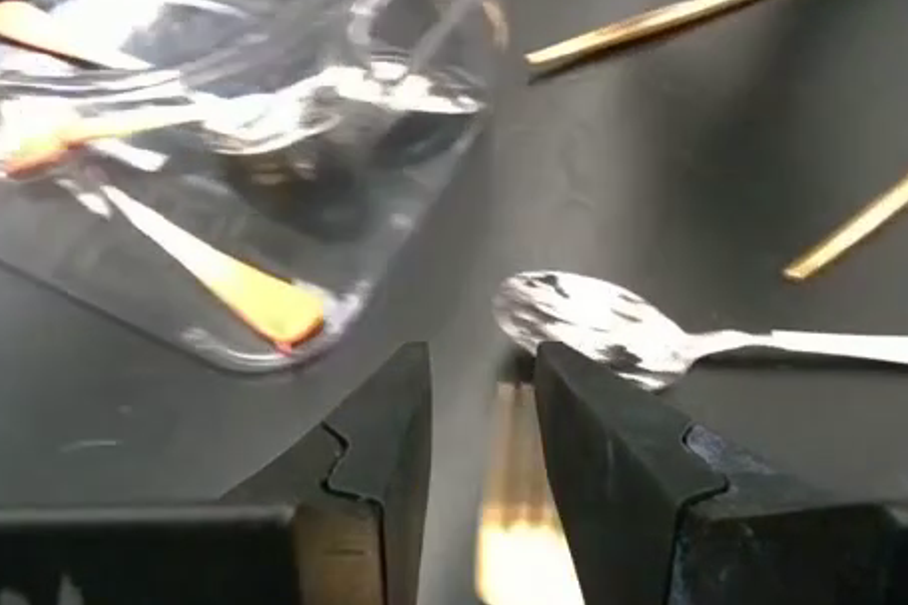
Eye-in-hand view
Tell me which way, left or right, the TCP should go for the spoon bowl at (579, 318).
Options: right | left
right
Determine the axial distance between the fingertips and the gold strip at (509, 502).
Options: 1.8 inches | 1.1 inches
1.1 inches
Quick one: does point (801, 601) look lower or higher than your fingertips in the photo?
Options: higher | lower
lower
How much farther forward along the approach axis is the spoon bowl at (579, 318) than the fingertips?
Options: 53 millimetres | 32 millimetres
53 millimetres
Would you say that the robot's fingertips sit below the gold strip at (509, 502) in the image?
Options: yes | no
no
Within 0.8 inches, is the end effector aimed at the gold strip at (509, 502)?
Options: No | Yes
No
